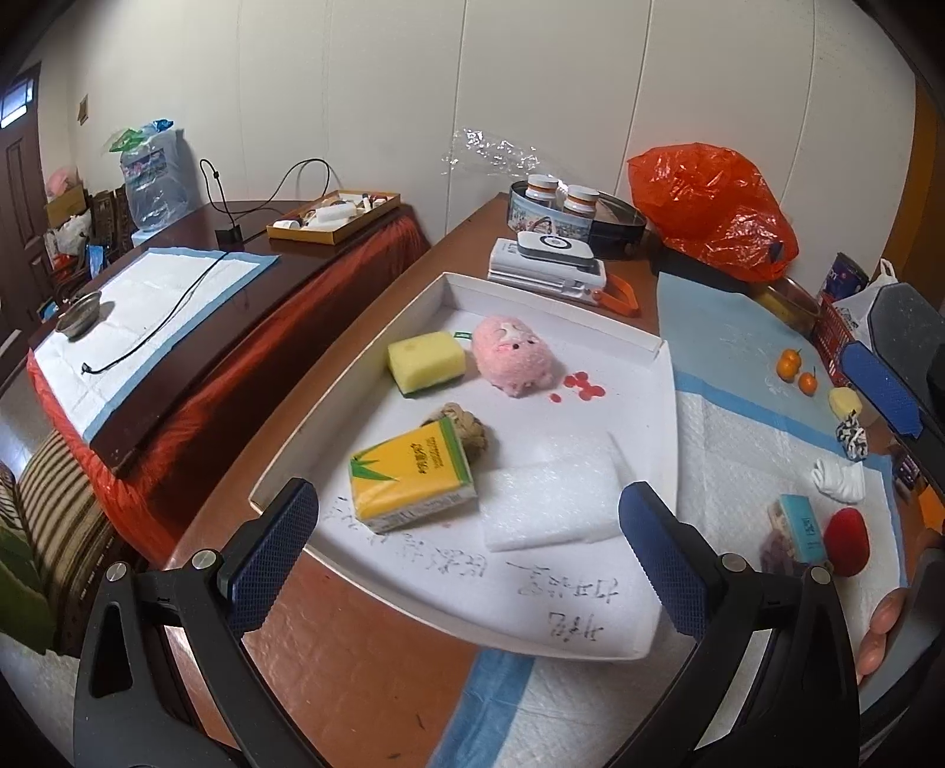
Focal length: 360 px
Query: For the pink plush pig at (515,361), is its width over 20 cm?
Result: No
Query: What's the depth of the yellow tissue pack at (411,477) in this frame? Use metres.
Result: 0.208 m
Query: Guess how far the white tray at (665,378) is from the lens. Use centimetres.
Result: 30.6 cm
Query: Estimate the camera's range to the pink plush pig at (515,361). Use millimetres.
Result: 295 mm
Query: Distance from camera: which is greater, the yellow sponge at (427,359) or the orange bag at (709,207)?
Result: The orange bag
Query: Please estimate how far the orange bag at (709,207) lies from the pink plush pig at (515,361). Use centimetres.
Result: 45.8 cm
